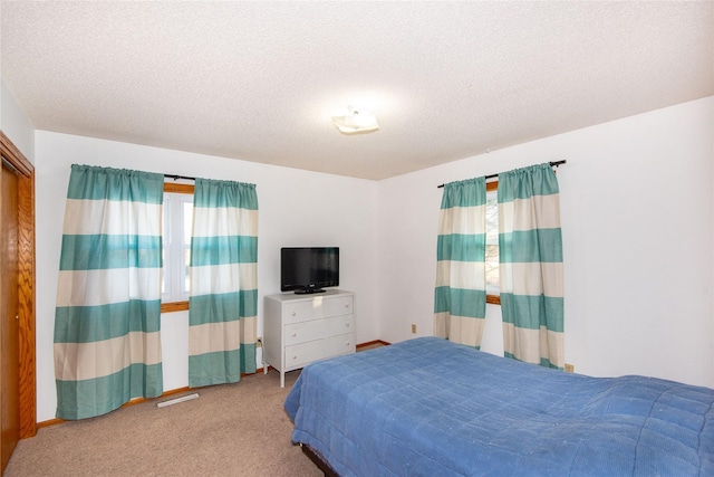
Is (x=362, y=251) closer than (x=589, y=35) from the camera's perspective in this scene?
No

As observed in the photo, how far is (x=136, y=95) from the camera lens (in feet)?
7.20

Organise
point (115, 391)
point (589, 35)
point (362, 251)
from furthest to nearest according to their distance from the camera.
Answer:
point (362, 251)
point (115, 391)
point (589, 35)

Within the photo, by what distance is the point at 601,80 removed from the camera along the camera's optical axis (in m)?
2.05

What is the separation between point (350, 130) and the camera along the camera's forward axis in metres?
2.29

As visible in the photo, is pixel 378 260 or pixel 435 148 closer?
pixel 435 148

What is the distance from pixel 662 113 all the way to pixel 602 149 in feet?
1.36

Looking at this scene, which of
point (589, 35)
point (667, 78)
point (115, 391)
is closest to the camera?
point (589, 35)

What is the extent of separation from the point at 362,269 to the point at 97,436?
128 inches

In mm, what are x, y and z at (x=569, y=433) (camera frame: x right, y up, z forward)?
(841, -773, 1330)

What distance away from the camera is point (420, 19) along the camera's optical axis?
148cm

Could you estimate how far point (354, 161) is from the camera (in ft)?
12.8

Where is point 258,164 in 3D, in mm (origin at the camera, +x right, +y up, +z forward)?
(-1160, 865, 3947)

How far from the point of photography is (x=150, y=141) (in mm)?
3117

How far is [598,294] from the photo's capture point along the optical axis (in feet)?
9.28

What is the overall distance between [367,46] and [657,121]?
235 cm

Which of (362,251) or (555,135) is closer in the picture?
(555,135)

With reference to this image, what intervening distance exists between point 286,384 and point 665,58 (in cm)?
392

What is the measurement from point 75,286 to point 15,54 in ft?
6.03

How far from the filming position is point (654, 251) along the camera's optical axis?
2.54 m

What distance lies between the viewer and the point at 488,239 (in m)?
3.63

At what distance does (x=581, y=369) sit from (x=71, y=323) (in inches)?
171

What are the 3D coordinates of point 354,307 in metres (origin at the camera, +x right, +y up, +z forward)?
(-0.03, -0.84, 4.10)
